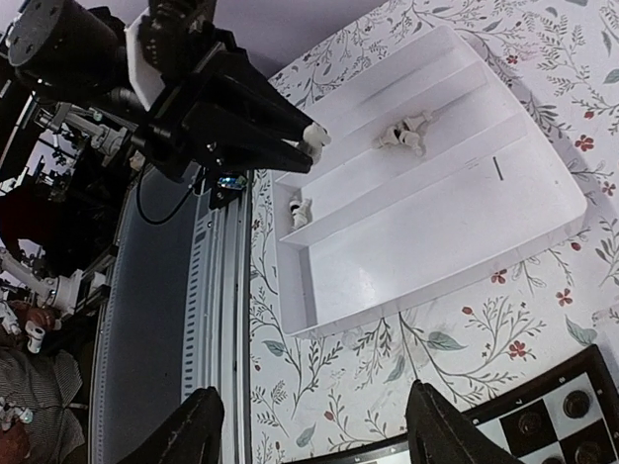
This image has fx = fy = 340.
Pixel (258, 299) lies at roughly 14.9 in from the camera.
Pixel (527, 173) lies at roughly 9.2 in from the camera.
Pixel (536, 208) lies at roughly 8.7 in from the camera.
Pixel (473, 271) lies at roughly 8.5 in from the camera.
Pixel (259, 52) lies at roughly 23.5 in from the camera.
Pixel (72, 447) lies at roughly 26.4 in from the camera.
